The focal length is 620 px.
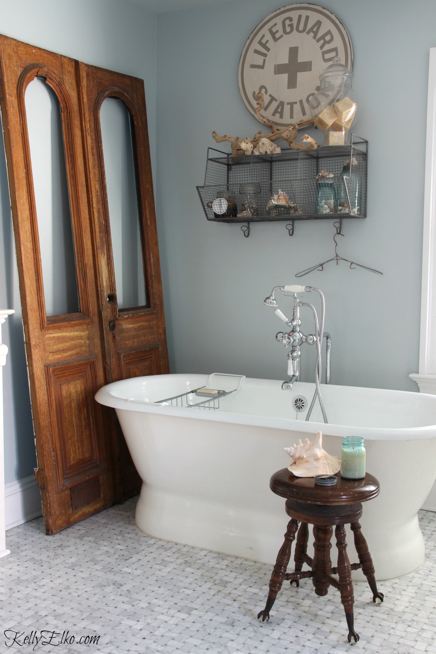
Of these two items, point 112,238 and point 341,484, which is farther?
point 112,238

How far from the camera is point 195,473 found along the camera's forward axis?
8.56 feet

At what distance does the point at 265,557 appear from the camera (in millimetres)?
2506

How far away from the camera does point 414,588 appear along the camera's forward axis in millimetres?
2316

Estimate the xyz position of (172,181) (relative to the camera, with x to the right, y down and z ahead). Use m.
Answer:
(-0.26, -0.85, 3.62)

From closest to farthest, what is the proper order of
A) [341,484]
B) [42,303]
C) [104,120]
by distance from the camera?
[341,484] → [42,303] → [104,120]

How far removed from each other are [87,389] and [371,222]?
5.31 feet

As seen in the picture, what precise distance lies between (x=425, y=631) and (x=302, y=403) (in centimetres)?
114

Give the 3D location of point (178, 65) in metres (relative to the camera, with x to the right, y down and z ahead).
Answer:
(-0.23, -1.51, 3.55)

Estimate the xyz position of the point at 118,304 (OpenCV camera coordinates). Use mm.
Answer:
(-540, -119, 3328)

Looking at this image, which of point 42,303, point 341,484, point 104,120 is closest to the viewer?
point 341,484

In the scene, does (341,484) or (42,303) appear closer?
(341,484)

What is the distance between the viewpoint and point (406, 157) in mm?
2945

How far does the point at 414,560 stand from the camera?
8.02ft

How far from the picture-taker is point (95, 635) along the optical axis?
6.64 feet

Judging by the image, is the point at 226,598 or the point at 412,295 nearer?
the point at 226,598

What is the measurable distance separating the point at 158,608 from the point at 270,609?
1.31 feet

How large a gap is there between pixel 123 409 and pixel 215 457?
0.47m

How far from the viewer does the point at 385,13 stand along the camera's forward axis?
2.94 meters

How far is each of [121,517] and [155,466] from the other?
436 millimetres

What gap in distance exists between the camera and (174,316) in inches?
145

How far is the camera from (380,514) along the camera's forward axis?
7.63ft

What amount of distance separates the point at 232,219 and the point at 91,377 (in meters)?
1.08
